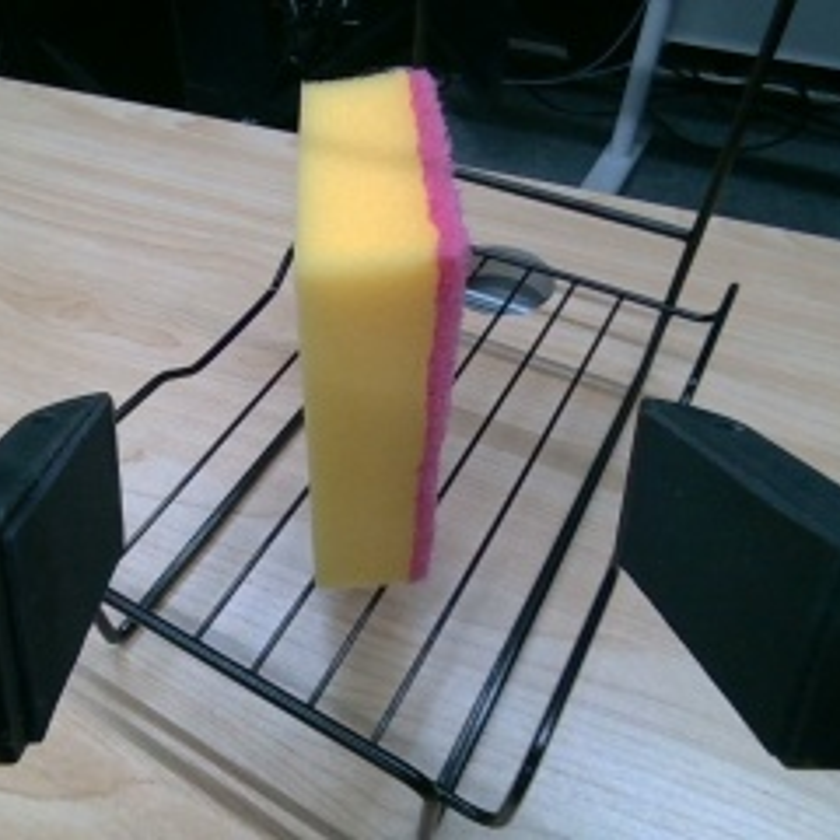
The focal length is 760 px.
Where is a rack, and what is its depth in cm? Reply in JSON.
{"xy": [421, 670], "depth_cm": 22.6}
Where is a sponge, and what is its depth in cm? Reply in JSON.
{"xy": [379, 232], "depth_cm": 13.1}
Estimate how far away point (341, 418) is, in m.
0.153
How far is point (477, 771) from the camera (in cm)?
20.6
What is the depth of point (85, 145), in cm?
45.6
